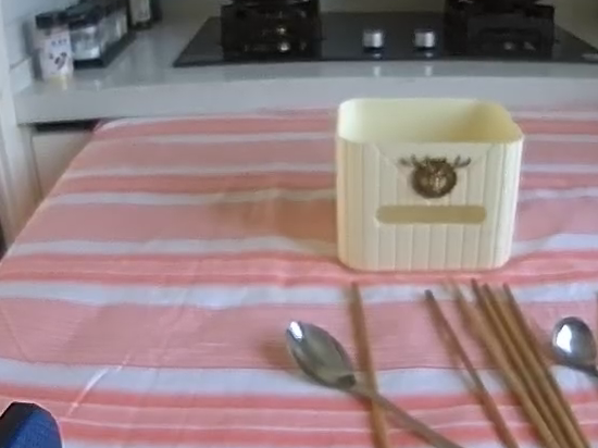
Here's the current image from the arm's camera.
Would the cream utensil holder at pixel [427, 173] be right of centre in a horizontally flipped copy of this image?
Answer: No
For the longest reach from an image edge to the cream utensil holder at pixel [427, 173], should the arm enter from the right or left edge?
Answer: Left
